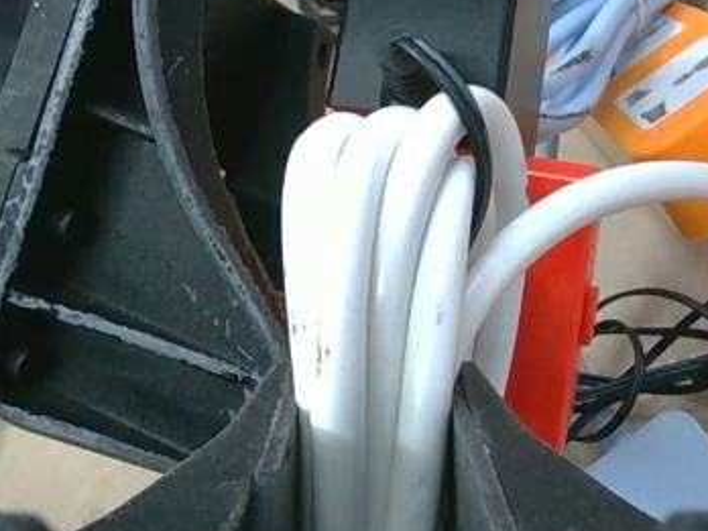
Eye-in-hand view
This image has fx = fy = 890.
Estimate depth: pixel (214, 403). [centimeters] Roughly 16.8 cm from the viewpoint.
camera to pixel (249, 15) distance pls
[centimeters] The camera is 20.5 cm from pixel (249, 15).
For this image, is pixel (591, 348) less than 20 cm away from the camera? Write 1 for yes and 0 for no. 0
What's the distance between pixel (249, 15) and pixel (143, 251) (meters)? Best guess: 0.065 m.
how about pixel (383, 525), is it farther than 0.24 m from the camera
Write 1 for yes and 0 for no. 0
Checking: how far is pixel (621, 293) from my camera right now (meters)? Depth: 0.308 m.
